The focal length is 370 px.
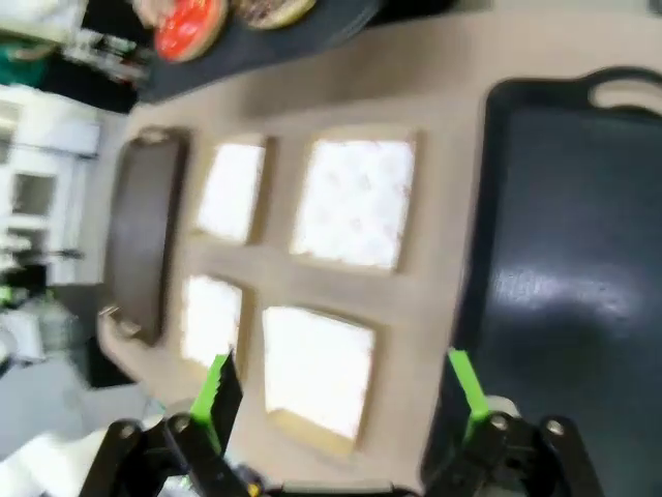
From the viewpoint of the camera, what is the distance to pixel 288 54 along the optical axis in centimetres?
28.0

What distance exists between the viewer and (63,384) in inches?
127.45

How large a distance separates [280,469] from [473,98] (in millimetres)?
498

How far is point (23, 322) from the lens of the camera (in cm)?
134.5

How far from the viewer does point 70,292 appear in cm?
174.9

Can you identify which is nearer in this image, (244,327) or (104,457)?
(104,457)

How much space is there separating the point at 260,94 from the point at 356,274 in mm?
304

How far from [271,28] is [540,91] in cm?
24.5

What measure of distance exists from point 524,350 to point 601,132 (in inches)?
7.93

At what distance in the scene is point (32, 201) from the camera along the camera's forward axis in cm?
311.2

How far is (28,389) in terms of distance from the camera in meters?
2.877

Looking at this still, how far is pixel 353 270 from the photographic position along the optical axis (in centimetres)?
39.4

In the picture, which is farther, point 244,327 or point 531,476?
point 244,327

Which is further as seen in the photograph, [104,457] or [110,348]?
[110,348]

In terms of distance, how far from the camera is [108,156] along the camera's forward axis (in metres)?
3.150

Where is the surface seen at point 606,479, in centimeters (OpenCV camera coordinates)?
(24.5, 19.8, 22.5)

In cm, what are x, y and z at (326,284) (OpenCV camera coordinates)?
(-0.6, 2.9, 41.3)
